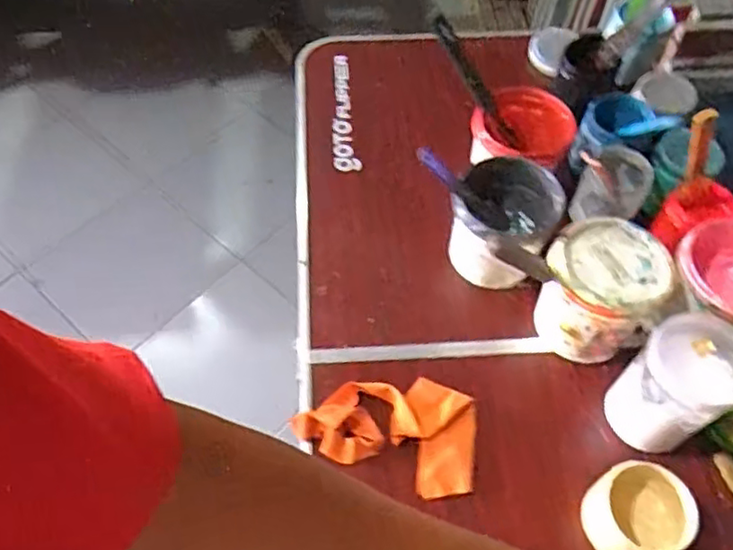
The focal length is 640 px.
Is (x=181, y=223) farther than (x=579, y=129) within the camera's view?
Yes

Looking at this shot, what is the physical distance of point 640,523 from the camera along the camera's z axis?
2.244 ft

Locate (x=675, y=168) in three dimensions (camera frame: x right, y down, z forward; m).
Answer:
(0.408, -0.140, 0.849)

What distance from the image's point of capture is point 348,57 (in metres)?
1.043

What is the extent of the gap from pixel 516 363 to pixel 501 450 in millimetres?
105

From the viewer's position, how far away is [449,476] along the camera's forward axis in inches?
27.55

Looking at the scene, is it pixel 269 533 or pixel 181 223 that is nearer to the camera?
pixel 269 533

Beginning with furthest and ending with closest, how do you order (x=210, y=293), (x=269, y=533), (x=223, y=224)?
(x=223, y=224), (x=210, y=293), (x=269, y=533)

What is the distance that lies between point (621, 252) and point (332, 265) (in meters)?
0.357

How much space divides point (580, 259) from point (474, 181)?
172mm

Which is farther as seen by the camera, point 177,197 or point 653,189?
point 177,197

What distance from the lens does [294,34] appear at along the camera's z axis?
6.415ft

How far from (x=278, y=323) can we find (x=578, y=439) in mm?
896

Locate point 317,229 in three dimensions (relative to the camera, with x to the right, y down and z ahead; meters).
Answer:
(-0.067, -0.062, 0.884)

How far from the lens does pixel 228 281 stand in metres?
1.597

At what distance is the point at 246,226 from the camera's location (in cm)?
179.1

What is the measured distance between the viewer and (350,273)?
2.795 feet

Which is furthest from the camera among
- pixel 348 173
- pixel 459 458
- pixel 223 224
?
pixel 223 224

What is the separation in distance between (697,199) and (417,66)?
501mm

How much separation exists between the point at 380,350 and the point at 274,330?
30.48 inches

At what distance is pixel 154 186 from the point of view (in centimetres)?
186.5

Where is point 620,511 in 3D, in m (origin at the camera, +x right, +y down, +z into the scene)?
(0.277, 0.258, 0.703)

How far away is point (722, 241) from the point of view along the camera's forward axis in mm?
752
